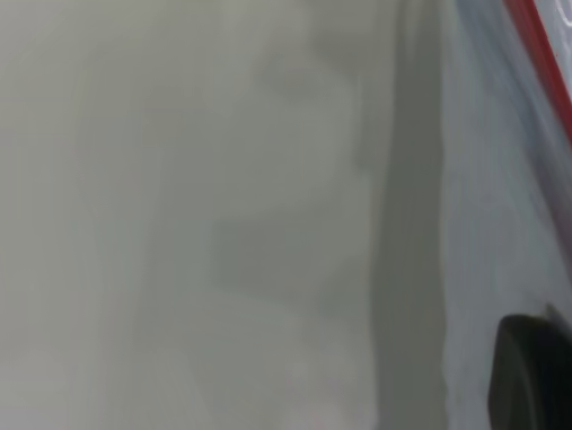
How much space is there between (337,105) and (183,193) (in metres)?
0.083

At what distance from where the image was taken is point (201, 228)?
30.3 cm

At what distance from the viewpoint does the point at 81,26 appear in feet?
1.136

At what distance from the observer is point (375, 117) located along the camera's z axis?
12.64 inches

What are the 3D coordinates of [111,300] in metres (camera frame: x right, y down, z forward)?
(-0.073, 0.036, 0.292)

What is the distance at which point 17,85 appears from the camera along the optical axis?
1.097 ft

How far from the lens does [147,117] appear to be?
0.325 meters

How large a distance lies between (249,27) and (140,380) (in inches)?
6.92

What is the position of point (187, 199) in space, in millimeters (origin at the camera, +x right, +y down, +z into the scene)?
(-44, -7, 308)

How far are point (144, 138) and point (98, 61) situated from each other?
5.0 centimetres

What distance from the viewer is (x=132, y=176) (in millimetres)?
313

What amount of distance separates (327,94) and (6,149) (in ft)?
0.494

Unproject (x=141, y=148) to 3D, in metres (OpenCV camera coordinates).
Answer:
(-0.066, -0.031, 0.318)

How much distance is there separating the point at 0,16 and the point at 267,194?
0.168 metres

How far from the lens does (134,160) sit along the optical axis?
31.6 centimetres

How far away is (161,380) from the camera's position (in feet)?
0.913

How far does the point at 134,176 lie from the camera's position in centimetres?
31.3

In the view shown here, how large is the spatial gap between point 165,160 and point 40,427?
0.122 metres
